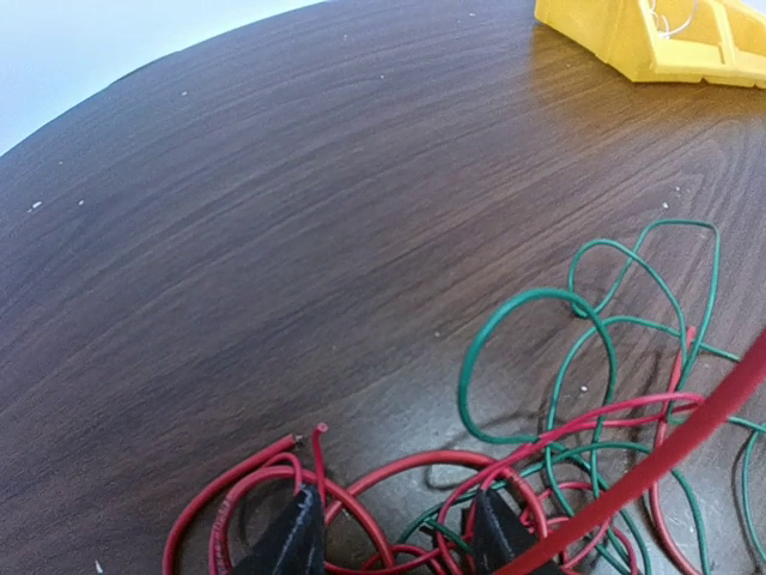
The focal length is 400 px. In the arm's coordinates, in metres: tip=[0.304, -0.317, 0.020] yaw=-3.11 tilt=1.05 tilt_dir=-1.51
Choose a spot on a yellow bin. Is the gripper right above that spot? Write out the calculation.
Yellow bin: at (709, 59)
Where the gripper would land: (398, 512)
Offset right in the picture ≈ 0.257 m
Offset up in the picture ≈ 0.279 m
Picture right, in the arm's axes = (cos(yaw), sin(yaw)) = (cos(-3.11), sin(-3.11)) = (-1.000, -0.032)
Picture up, in the arm's axes = (-sin(yaw), cos(yaw)) = (0.032, -1.000)
Move = offset right × picture right + offset up × picture up = 0.257 × (-1.000, -0.032) + 0.279 × (0.032, -1.000) = (-0.248, -0.287) m
Goal = tip + move = (0.304, -0.317) + (-0.248, -0.287) = (0.056, -0.604) m
Length of the move = √((-0.248)² + (-0.287)²) = 0.379 m
Lined up (within 0.02 m)? 0.379 ≥ 0.02, so no
